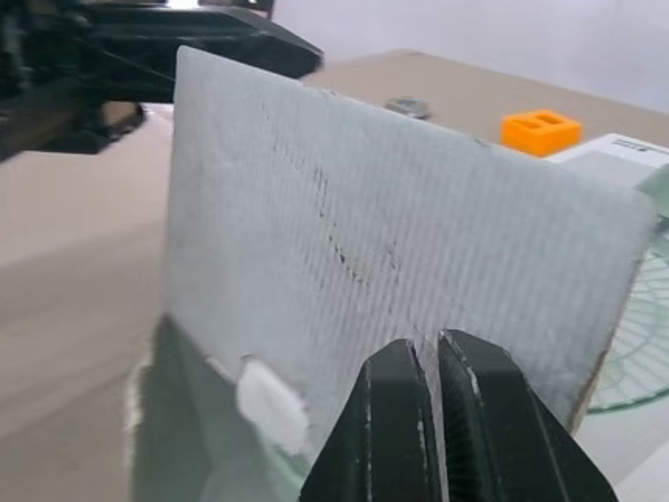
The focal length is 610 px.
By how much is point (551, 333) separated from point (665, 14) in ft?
2.33

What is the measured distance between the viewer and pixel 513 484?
0.06 metres

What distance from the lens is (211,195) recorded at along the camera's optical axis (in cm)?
16.8

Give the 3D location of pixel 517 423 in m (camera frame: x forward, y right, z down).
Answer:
(0.069, 0.021, 0.020)

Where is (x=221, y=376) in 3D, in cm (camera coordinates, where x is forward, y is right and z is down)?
(18.0, -3.3, 3.7)

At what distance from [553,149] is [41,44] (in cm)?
40.3

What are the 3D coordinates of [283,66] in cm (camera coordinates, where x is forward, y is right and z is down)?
(19.2, -1.5, -5.6)

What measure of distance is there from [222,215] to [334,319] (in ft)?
0.17

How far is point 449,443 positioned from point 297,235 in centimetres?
7.1

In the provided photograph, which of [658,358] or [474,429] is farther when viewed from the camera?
[658,358]

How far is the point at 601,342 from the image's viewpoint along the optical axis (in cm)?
8.4

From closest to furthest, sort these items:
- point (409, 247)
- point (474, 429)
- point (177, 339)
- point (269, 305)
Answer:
point (474, 429) < point (409, 247) < point (269, 305) < point (177, 339)

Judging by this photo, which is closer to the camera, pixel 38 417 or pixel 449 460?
pixel 449 460

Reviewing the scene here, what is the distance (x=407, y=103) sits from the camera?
25.09 inches

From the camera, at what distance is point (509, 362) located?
3.30 inches

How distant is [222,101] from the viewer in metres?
0.16

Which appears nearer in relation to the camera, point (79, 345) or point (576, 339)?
point (576, 339)

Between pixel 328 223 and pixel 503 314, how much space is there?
4.8cm

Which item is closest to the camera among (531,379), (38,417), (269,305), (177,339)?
(531,379)

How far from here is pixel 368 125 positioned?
0.393 ft

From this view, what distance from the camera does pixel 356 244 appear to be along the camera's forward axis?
0.406 ft

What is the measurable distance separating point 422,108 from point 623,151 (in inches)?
14.05

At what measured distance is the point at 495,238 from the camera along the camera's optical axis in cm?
9.6
